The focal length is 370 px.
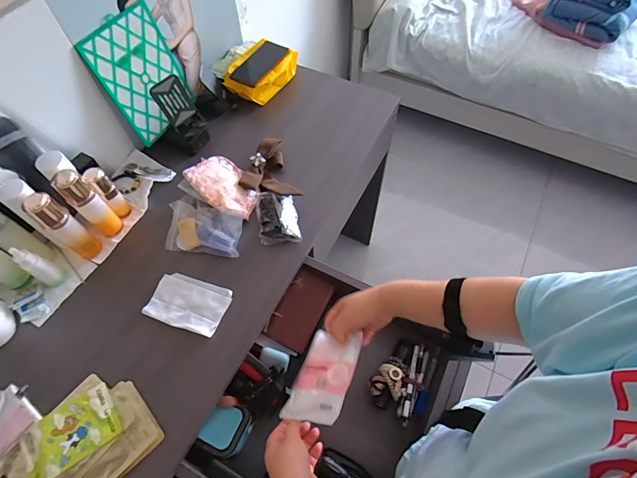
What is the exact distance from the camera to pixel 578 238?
178.5 centimetres

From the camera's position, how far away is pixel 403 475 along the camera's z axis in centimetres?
53.9

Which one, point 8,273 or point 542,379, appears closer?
point 542,379

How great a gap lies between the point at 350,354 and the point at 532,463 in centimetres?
29.0

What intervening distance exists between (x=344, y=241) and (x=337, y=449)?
1.018 meters

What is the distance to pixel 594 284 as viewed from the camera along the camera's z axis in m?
0.348

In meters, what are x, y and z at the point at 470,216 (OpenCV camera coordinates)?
(0.802, -0.120, 1.926)

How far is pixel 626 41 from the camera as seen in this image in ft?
4.853

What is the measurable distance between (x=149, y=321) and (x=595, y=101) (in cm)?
172.8

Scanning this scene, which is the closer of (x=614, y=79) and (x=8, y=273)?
(x=8, y=273)

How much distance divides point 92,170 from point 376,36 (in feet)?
4.525

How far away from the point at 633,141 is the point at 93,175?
1866 mm

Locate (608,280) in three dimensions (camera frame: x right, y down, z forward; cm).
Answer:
(26.8, 3.8, 33.9)

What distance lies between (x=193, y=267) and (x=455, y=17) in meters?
1.583

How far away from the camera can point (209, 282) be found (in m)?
0.685

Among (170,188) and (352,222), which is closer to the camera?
(170,188)

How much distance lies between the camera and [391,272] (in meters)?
1.631

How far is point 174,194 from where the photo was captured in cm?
78.8

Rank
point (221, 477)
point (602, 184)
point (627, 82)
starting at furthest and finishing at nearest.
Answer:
point (602, 184) → point (627, 82) → point (221, 477)

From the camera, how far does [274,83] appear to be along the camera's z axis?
91.3 cm

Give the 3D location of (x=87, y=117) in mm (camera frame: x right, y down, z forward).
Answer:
(-494, -260, 782)

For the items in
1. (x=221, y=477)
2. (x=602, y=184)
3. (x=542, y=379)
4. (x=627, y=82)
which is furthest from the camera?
(x=602, y=184)

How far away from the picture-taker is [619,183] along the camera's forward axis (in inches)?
63.63
